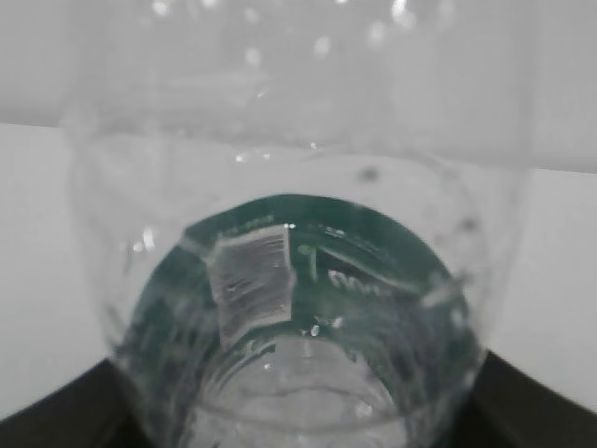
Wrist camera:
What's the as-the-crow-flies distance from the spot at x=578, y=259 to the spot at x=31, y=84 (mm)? Looks like 409 millimeters.
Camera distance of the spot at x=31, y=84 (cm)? Close to 37.4 centimeters.
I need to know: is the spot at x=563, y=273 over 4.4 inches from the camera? yep
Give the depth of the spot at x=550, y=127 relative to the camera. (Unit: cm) Around 33.9 centimeters.
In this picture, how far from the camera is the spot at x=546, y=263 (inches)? Roughly 9.7 inches.
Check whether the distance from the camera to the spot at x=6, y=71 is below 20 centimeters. nope
